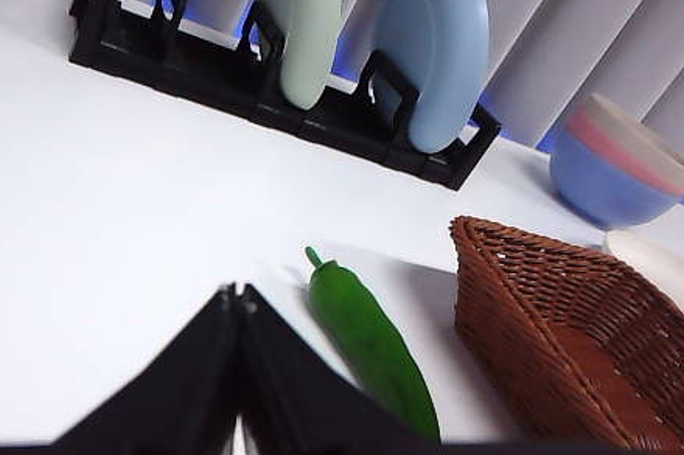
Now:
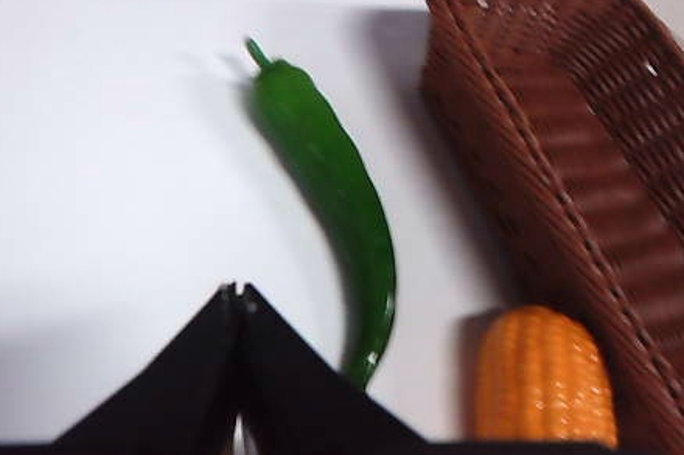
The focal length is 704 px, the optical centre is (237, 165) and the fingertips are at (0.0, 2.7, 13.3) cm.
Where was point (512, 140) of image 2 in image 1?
[544, 349]
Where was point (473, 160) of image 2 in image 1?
[507, 376]
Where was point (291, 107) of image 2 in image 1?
[343, 298]
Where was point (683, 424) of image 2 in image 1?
out of view
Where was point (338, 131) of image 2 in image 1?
[384, 320]
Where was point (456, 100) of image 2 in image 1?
[485, 320]
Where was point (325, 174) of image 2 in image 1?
[373, 354]
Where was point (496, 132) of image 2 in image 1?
[527, 343]
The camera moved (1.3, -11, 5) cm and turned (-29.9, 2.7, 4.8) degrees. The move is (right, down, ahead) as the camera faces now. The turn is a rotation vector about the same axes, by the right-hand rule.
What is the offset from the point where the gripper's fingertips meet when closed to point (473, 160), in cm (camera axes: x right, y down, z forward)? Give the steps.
In image 1: (507, 376)
Lens distortion: small
Without the rotation = (507, 376) rotated by (29.9, -2.7, -4.8) degrees = (468, -22)
Parallax in y = -22 - 160 = -182 px
Pixels from centre = -22 - 165 = -187 px
Depth = (focal length * move down - pixels from centre * move ahead) / parallax = (704 * (-11) - (-187) * 5) / (-182) = (-7744 - (-935)) / (-182) = -6809 / (-182) = 37.4 cm
Right of the camera = (x - centre x) * depth / focal length = (473 - 237) * 37.4 / 704 = 12.5 cm
Down from the camera = (y - centre y) * depth / focal length = (160 - 165) * 37.4 / 704 = -0.3 cm
From the fingertips = (right, down, depth) - fingertips = (12.5, -0.3, 37.4) - (0.0, 2.7, 13.3) = (12.5, -3.0, 24.1) cm
If I closed now, would that point be between the fingertips? no
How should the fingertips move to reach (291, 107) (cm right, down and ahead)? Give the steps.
In image 1: (343, 298)
Lens distortion: small
Without the rotation = (343, 298) rotated by (29.9, -2.7, -4.8) degrees = (307, -88)
Parallax in y = -88 - 107 = -195 px
Pixels from centre = -88 - 165 = -253 px
Depth = (focal length * move down - pixels from centre * move ahead) / parallax = (704 * (-11) - (-253) * 5) / (-195) = (-7744 - (-1265)) / (-195) = -6479 / (-195) = 33.2 cm
Right of the camera = (x - centre x) * depth / focal length = (291 - 237) * 33.2 / 704 = 2.5 cm
Down from the camera = (y - centre y) * depth / focal length = (107 - 165) * 33.2 / 704 = -2.7 cm
From the fingertips = (right, down, depth) - fingertips = (2.5, -2.7, 33.2) - (0.0, 2.7, 13.3) = (2.5, -5.4, 19.9) cm
If I closed now, would that point be between the fingertips? no
